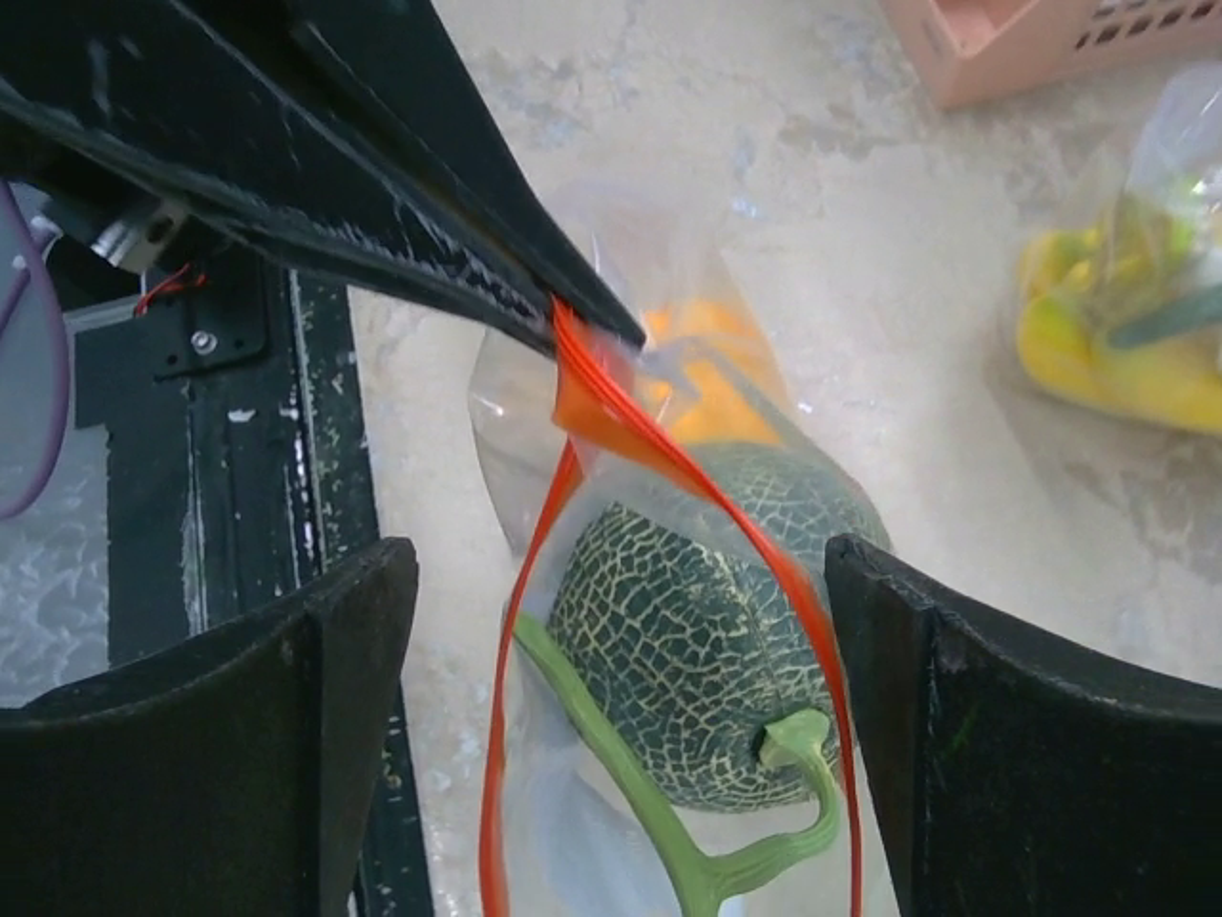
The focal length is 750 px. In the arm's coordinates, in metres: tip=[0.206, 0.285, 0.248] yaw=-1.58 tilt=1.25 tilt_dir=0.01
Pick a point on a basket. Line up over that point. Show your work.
Basket: pixel (974, 48)
Going straight down, the gripper lands at: (630, 591)
Error right in the picture ≈ 0.197 m
Error up in the picture ≈ 0.346 m
Picture right, in the arm's axes = (cos(yaw), sin(yaw)) = (cos(-1.58), sin(-1.58)) = (-0.009, -1.000)
Picture up, in the arm's axes = (-sin(yaw), cos(yaw)) = (1.000, -0.009)
Move = error right · picture right + error up · picture up = 0.197 · (-0.009, -1.000) + 0.346 · (1.000, -0.009) = (0.344, -0.200) m
Goal = tip + move = (0.206, 0.285) + (0.344, -0.200) = (0.550, 0.085) m
Length of the move = √(0.344² + (-0.200)²) = 0.398 m
Already lined up (within 0.02 m)? 0.398 ≥ 0.02, so no
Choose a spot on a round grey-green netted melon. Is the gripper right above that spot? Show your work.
Round grey-green netted melon: pixel (680, 635)
Going straight down, the gripper lands at: (630, 591)
Error right in the picture ≈ 0.013 m
Error up in the picture ≈ -0.011 m
Picture right, in the arm's axes = (cos(yaw), sin(yaw)) = (cos(-1.58), sin(-1.58)) = (-0.009, -1.000)
Picture up, in the arm's axes = (-sin(yaw), cos(yaw)) = (1.000, -0.009)
Move = error right · picture right + error up · picture up = 0.013 · (-0.009, -1.000) + (-0.011) · (1.000, -0.009) = (-0.011, -0.013) m
Goal = tip + move = (0.206, 0.285) + (-0.011, -0.013) = (0.195, 0.272) m
Length of the move = √((-0.011)² + (-0.013)²) = 0.017 m
Lined up (within 0.02 m)? 0.017 < 0.02, so yes
